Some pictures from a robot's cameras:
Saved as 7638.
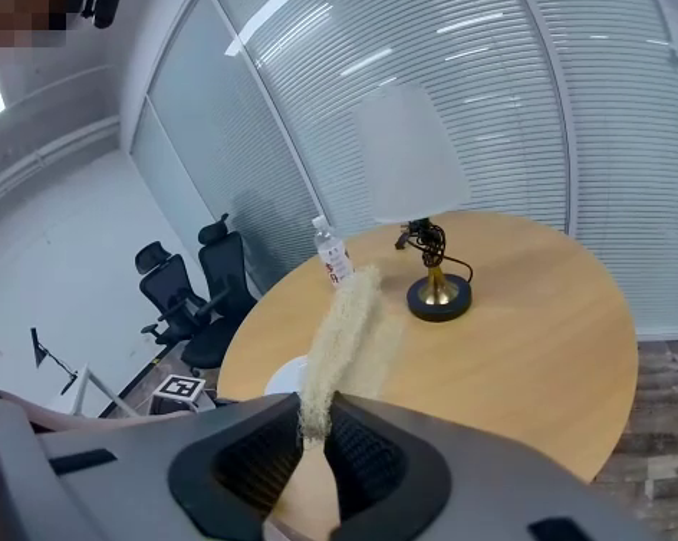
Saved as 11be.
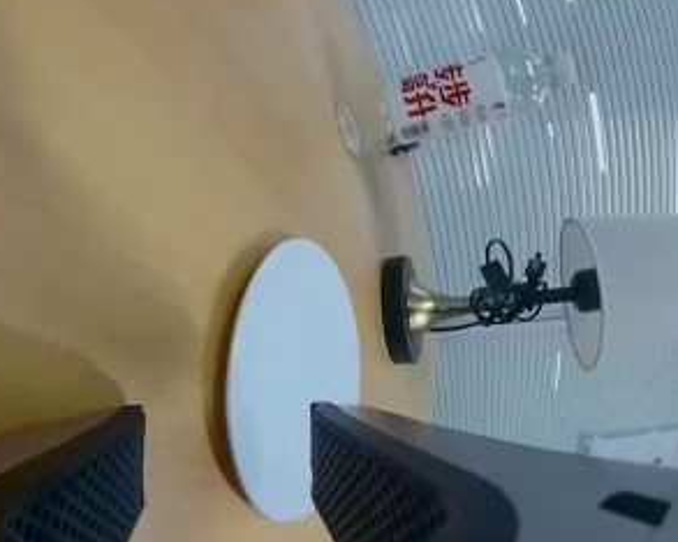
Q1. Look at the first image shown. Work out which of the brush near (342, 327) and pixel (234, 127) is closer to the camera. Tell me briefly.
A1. That's the brush near (342, 327).

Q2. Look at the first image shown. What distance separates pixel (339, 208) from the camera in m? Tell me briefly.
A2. Pixel (339, 208) sits about 1.104 m away.

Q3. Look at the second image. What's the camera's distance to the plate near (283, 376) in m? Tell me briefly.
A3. Roughly 0.184 m from the viewpoint.

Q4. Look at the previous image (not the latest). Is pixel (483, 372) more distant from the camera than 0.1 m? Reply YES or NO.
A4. YES

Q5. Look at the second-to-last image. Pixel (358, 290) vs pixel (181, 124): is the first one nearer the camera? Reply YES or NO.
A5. YES

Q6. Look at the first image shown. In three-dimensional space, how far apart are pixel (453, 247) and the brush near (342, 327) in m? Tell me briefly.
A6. I get 0.594 m.

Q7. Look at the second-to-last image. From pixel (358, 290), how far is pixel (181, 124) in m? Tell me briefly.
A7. I'd say 1.978 m.

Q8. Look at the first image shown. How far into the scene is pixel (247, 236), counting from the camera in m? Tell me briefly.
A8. That's 1.639 m.

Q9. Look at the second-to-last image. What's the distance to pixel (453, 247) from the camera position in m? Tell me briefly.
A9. Close to 0.599 m.

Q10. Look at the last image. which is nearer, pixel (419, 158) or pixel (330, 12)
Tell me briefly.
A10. Pixel (330, 12).

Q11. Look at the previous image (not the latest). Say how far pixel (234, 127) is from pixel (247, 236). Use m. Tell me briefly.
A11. About 0.812 m, straight-line.

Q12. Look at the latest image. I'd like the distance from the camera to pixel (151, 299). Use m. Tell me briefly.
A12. 0.110 m, roughly.

